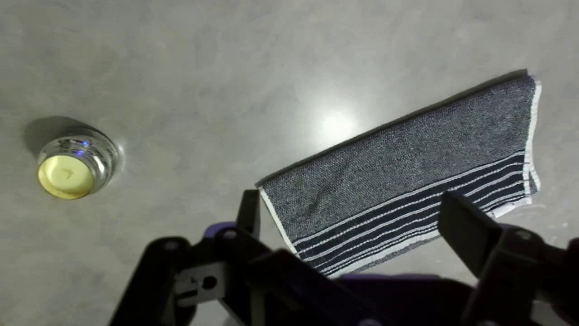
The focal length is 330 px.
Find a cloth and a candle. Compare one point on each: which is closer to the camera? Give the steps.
Cloth: pixel (353, 203), depth ~ 52.1 cm
Candle: pixel (65, 175), depth ~ 37.7 cm
Compare the depths: 37.7 < 52.1
Closer: candle
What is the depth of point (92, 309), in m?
0.541
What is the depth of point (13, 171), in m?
0.428
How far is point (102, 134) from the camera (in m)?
0.426
